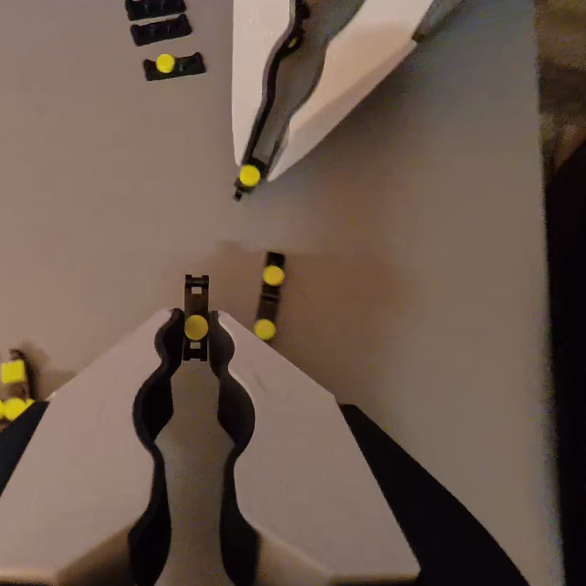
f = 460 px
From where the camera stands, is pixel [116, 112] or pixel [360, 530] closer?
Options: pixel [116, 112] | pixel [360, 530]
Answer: pixel [360, 530]
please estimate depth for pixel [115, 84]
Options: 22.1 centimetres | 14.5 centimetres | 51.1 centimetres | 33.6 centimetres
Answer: 22.1 centimetres
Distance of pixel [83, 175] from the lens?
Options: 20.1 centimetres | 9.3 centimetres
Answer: 20.1 centimetres
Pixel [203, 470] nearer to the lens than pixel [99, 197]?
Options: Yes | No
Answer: Yes
